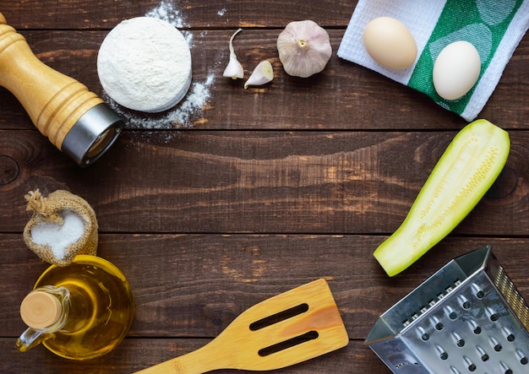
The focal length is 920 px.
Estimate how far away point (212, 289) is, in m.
0.88
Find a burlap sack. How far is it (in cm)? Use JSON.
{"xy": [56, 217], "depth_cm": 81.0}
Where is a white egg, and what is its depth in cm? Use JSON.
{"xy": [456, 70], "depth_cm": 83.0}
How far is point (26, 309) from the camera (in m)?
0.74
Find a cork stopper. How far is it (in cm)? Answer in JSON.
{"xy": [40, 310], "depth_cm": 74.0}
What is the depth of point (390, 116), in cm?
87.3
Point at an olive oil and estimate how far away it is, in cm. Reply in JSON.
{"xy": [90, 307], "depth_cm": 82.2}
